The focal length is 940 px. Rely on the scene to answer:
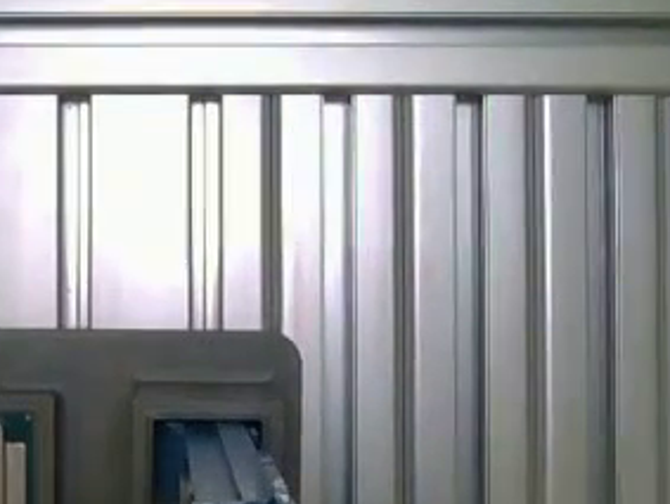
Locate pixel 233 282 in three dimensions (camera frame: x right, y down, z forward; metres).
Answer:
(-0.031, 0.009, 0.278)

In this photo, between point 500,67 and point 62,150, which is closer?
point 62,150

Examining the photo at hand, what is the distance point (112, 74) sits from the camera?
27.4cm

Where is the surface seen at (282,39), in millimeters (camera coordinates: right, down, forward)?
(-16, -65, 285)

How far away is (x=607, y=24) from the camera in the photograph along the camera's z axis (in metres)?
0.303

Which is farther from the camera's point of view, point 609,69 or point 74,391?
point 609,69

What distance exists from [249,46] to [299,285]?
0.242ft

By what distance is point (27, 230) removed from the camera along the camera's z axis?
268mm

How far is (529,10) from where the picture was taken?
29.7cm

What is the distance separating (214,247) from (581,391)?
119 mm

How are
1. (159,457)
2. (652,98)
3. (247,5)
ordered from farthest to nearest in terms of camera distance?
(652,98)
(247,5)
(159,457)

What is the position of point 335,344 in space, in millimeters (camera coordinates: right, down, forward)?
(-1, 28, 283)

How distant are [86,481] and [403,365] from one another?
100 mm

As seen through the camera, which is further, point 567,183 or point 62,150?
point 567,183

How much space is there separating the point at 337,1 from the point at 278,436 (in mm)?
132

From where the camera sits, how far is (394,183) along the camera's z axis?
0.947ft

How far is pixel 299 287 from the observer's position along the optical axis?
11.09 inches

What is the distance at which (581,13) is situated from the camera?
0.300 m

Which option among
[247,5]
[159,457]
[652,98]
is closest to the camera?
[159,457]

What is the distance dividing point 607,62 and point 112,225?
159 mm

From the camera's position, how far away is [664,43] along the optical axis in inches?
12.02

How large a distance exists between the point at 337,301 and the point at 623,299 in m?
0.087

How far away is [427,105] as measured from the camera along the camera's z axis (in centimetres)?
29.1
